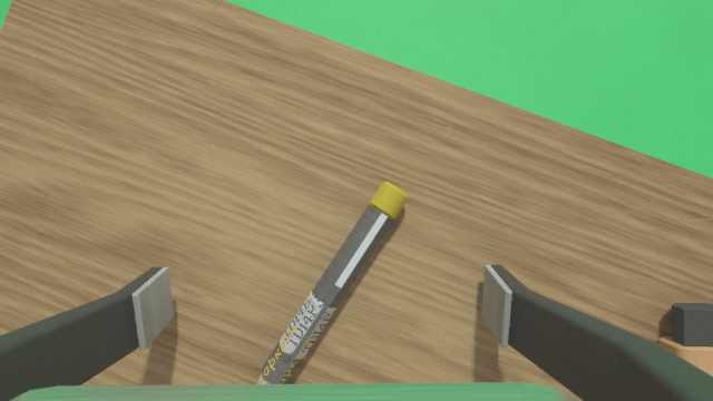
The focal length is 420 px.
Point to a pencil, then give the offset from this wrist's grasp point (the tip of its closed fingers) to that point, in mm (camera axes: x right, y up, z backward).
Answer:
[333,285], offset (2, 3, 4)

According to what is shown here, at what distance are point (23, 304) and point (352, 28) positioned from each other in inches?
6.41

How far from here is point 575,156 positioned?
0.497 ft

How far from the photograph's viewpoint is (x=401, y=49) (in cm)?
15.6

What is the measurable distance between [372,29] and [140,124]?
9.4cm

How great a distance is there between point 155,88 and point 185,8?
33mm

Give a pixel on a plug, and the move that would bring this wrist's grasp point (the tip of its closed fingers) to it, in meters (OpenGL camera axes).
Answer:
[692,334], offset (0.120, -0.012, 0.011)

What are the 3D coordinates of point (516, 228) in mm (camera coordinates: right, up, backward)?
(58, -10, -152)

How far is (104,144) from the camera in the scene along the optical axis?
16.0cm

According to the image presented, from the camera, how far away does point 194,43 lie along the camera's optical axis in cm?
15.9

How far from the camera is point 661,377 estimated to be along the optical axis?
0.277 ft

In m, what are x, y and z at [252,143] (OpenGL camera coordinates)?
(-0.039, 0.021, -0.157)

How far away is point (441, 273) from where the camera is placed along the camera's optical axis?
0.502ft

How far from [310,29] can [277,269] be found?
90 millimetres

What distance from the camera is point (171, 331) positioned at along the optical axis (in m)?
0.158

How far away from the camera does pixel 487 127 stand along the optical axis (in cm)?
15.3
